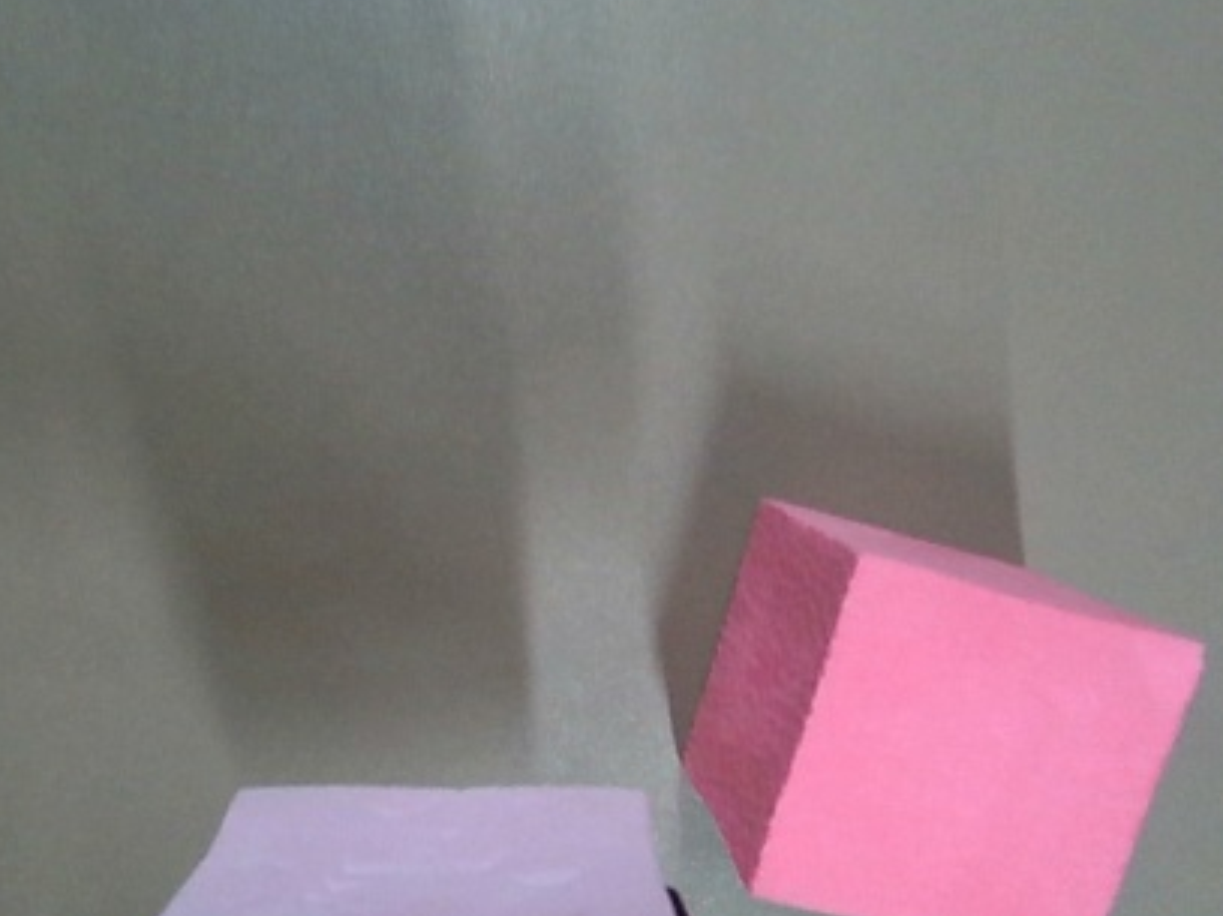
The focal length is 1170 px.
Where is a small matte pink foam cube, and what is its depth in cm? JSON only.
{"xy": [930, 746], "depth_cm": 18.3}
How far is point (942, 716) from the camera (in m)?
0.18
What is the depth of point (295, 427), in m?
0.23
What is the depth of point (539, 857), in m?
0.14
